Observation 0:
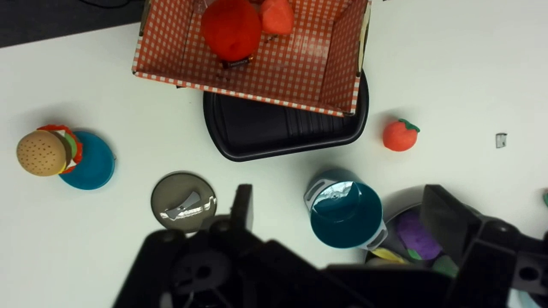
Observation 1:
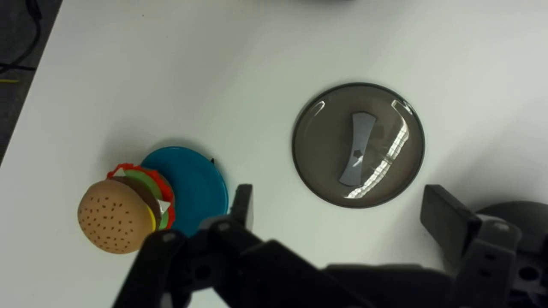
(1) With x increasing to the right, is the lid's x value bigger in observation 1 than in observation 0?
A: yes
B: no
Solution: A
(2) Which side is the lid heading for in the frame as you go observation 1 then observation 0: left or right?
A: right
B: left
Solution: B
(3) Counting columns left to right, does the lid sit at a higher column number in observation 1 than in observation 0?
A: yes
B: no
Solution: A
